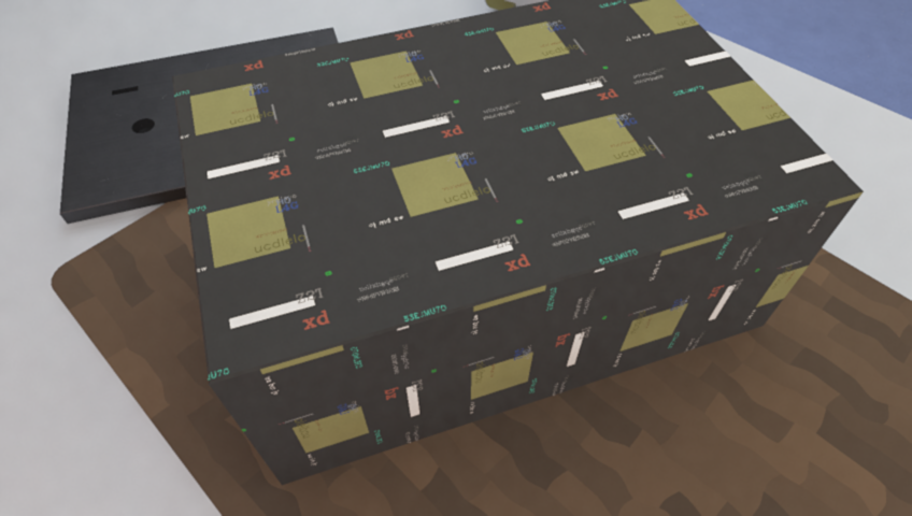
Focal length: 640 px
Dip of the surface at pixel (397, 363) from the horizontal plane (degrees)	90 degrees
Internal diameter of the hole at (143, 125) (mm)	13 millimetres
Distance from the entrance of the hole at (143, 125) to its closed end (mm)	7 millimetres
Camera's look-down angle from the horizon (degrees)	53 degrees
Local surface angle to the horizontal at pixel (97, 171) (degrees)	0 degrees
